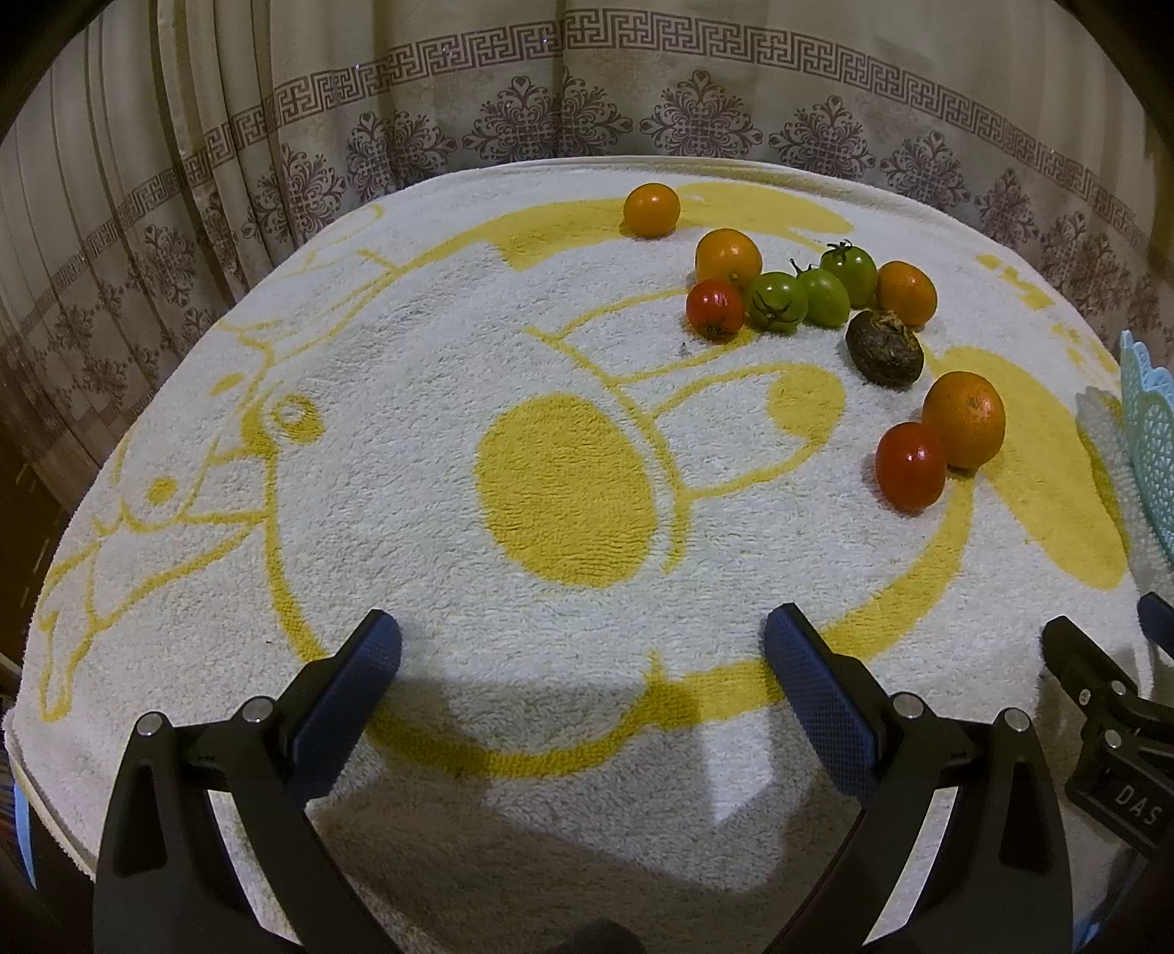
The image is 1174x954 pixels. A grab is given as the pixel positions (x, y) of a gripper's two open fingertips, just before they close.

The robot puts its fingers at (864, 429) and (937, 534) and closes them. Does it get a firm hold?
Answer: Yes

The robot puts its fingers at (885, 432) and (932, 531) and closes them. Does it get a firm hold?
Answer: Yes

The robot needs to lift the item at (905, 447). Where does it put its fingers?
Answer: [[850, 431], [952, 526]]

